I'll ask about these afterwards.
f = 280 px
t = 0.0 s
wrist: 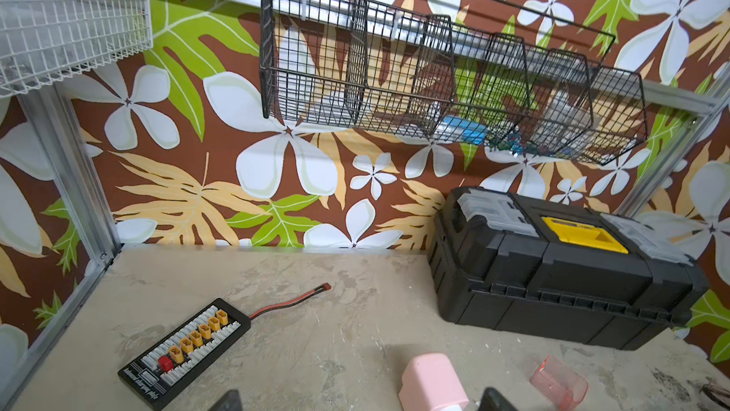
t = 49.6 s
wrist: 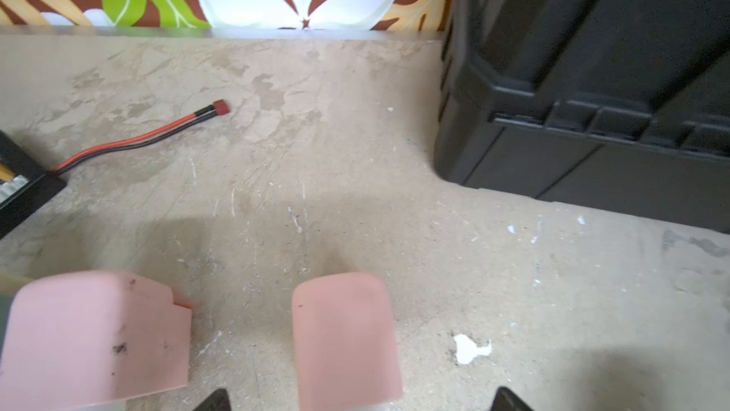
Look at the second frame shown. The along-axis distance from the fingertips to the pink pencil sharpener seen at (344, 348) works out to 42 mm.
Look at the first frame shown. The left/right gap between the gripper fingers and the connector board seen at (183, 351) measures 237 mm left.
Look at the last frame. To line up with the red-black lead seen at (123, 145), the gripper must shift left.
